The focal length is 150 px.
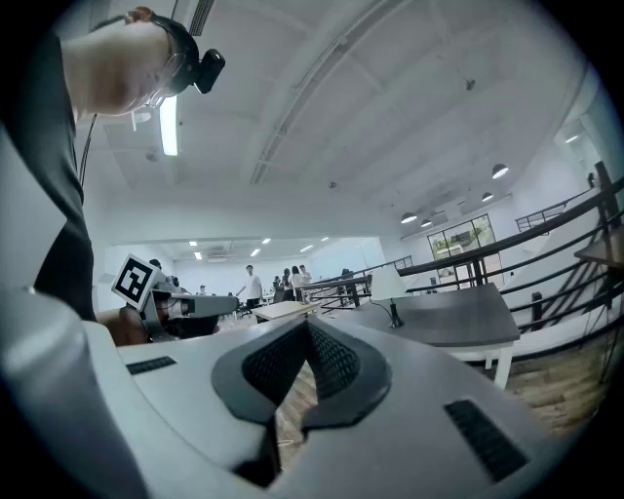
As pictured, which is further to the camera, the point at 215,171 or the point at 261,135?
the point at 215,171

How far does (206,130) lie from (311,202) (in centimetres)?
307.5

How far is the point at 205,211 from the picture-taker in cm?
263.3

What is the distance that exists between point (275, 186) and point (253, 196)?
2.304 ft

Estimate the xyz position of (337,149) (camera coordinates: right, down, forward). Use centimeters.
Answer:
(61.6, -232.1, 308.1)

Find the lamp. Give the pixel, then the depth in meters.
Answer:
(387, 284), 0.785 meters

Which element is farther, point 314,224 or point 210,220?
point 314,224

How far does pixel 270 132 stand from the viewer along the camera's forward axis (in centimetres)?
207.2

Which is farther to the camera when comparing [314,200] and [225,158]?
[314,200]

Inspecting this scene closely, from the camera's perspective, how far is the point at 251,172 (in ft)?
9.770

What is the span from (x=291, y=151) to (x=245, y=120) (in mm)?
1229

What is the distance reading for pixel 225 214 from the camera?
9.354ft

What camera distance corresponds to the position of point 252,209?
3.200 m

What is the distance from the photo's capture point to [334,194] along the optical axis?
481.8cm

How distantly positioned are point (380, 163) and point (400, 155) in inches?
23.97

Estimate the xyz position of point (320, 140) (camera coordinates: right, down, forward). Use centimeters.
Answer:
(18.3, -230.7, 276.8)

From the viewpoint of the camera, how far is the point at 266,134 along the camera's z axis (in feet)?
6.963

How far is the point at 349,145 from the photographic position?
2.996 m
